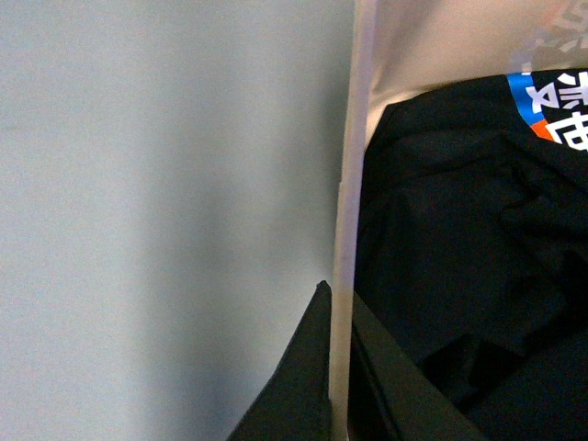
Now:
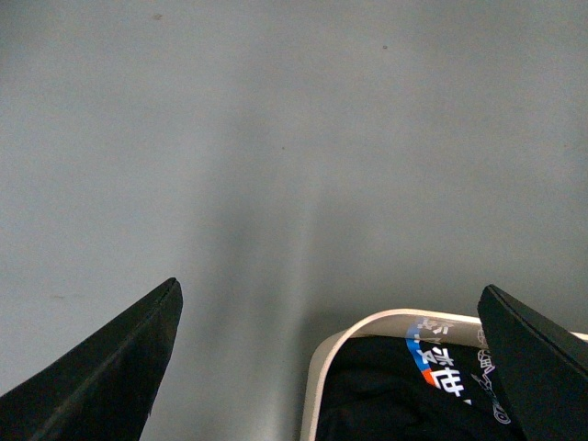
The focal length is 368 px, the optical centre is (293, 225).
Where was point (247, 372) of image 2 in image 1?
[263, 155]
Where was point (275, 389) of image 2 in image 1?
[309, 171]
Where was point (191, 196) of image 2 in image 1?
out of view
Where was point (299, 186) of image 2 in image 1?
out of view
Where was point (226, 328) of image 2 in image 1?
[218, 98]
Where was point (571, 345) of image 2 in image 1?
on the gripper
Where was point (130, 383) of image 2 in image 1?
on the gripper
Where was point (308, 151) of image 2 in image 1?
out of view
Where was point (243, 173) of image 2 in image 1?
out of view
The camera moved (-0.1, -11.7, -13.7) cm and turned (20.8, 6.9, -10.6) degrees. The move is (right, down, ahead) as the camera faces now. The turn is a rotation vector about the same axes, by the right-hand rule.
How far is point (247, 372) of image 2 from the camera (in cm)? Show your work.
Match in image 1: (263, 155)
Lens distortion: small
Without the rotation = (263, 155) rotated by (-20.8, -6.9, 10.6) degrees = (219, 281)
Disparity in y = 281 − 372 = -91 px
Pixels from centre = 281 − 225 = 56 px
Depth = (focal length × move down − pixels from centre × move ahead) / disparity = (368 × (-11.7) − 56 × (-13.7)) / (-91) = (-4305.6 − (-767.2)) / (-91) = -3538.4 / (-91) = 38.9 cm
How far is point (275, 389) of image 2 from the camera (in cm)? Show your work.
Match in image 1: (309, 171)
Lens distortion: small
Without the rotation = (309, 171) rotated by (-20.8, -6.9, 10.6) degrees = (262, 305)
Disparity in y = 305 − 389 = -84 px
Pixels from centre = 305 − 225 = 80 px
Depth = (focal length × move down − pixels from centre × move ahead) / disparity = (368 × (-11.7) − 80 × (-13.7)) / (-84) = (-4305.6 − (-1096)) / (-84) = -3209.6 / (-84) = 38.2 cm
